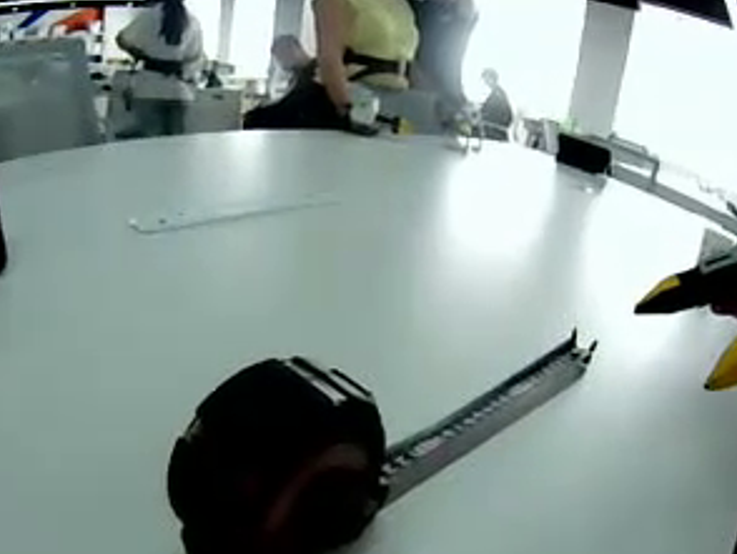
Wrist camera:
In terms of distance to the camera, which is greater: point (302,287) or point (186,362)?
point (302,287)

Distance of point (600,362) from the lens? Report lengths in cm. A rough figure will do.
about 43 cm

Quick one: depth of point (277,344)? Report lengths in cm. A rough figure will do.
about 37 cm

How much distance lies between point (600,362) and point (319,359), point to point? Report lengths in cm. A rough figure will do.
about 25 cm

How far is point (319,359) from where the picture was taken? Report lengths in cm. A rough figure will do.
about 36 cm

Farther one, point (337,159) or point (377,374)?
point (337,159)

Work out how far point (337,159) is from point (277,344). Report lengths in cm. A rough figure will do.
about 78 cm

